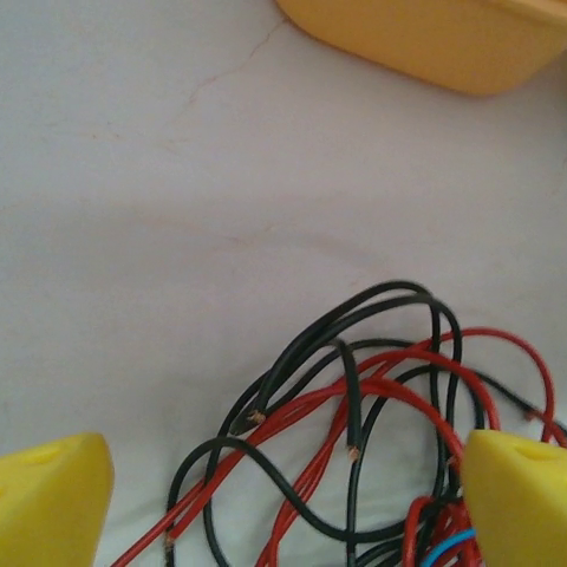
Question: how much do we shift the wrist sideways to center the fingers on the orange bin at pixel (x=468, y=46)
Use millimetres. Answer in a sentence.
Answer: Measured sideways from the fingers, the position of the orange bin at pixel (x=468, y=46) is 75 mm to the right.

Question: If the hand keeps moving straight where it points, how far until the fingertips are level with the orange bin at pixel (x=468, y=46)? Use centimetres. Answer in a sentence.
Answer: The forward offset of the orange bin at pixel (x=468, y=46) from the gripper's fingertips along the approach axis is 14 cm.

